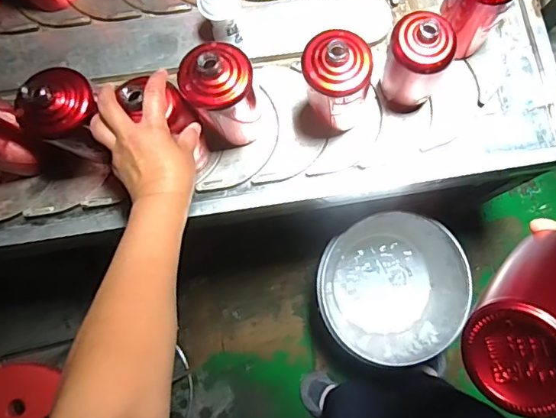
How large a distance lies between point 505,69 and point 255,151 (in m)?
0.40

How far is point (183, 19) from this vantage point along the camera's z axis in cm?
75.0

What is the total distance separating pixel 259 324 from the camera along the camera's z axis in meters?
1.39

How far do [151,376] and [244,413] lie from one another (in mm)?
1080

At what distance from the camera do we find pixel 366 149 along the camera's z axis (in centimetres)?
71.2

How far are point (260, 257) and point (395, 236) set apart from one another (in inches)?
14.86

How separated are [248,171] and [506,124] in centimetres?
39.1

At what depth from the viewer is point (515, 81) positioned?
2.230ft

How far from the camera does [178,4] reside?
0.76 metres

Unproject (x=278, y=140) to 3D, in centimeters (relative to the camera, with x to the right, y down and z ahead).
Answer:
(0.3, -10.1, 71.5)

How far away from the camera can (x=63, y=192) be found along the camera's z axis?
743mm

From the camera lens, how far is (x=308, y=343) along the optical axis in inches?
53.78

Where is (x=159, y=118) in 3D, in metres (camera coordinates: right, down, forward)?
(-0.121, -0.098, 0.529)

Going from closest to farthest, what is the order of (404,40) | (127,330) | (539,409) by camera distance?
(539,409), (127,330), (404,40)

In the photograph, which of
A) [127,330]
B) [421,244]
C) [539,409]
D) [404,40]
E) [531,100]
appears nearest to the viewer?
[539,409]

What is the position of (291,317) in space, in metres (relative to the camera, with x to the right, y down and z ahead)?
(0.046, 0.288, 1.381)

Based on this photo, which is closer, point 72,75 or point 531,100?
point 72,75

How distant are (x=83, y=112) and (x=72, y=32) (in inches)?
10.66

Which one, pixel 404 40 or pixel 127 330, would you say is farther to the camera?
pixel 404 40

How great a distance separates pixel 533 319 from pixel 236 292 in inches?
45.48

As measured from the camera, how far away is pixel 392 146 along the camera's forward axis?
2.344ft

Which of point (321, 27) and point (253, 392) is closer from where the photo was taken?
point (321, 27)

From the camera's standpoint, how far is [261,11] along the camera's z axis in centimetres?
73.4
